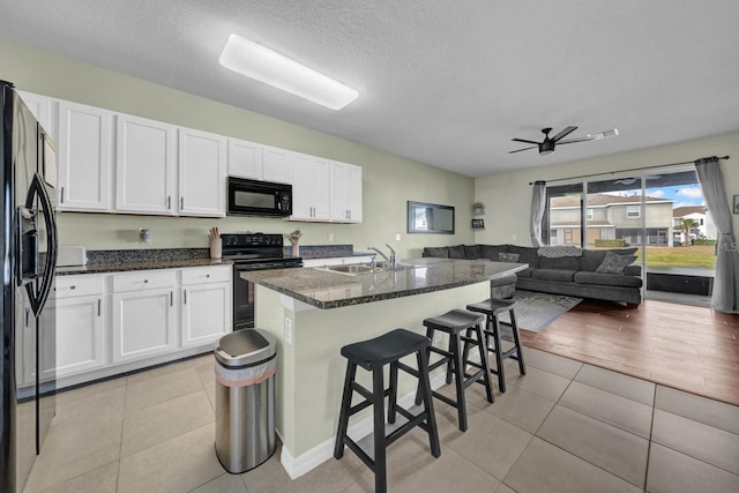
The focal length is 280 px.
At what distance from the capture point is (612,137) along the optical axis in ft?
14.1

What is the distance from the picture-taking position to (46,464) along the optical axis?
4.57 feet

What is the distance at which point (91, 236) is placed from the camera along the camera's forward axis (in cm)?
250

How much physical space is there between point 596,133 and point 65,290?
19.6ft

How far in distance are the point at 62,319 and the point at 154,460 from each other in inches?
52.3

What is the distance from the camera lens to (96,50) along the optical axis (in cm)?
231

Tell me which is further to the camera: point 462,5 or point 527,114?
point 527,114

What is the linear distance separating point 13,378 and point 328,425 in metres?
1.32

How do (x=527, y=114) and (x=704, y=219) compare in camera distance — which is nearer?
(x=527, y=114)

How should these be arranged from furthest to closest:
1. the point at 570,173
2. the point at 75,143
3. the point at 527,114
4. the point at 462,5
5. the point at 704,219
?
the point at 570,173, the point at 704,219, the point at 527,114, the point at 75,143, the point at 462,5

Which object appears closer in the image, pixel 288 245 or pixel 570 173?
pixel 288 245

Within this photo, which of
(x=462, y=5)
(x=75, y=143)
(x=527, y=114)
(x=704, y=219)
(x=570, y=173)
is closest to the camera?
(x=462, y=5)

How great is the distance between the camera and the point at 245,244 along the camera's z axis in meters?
3.32

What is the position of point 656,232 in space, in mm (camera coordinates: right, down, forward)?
(5096, -246, 4914)

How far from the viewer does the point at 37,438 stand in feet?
4.64

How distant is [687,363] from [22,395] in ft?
14.9

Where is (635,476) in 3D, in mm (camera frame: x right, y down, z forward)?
(1283, 1108, 1334)

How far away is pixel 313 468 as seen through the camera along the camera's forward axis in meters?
1.38

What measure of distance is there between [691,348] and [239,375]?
419cm

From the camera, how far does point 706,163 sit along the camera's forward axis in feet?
14.1

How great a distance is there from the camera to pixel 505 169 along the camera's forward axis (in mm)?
6348

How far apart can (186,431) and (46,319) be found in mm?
988

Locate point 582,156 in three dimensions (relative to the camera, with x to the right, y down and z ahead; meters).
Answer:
(4.10, -1.73, 5.33)
